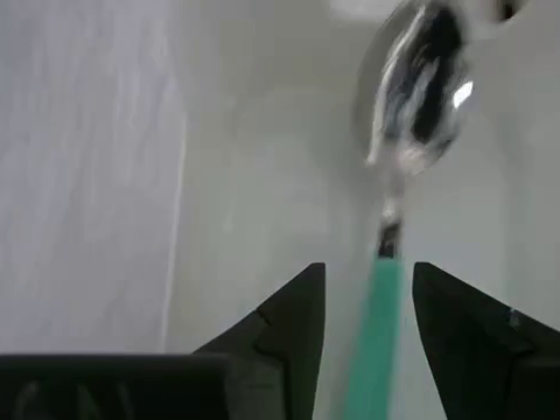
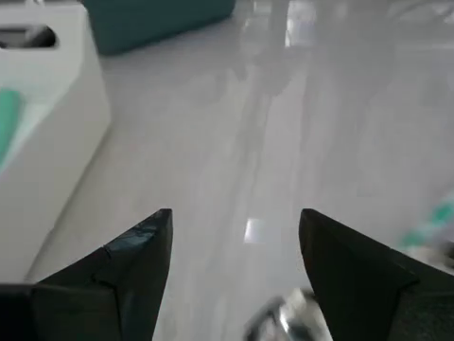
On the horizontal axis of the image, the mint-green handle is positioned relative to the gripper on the left.
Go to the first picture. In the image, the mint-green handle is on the right.
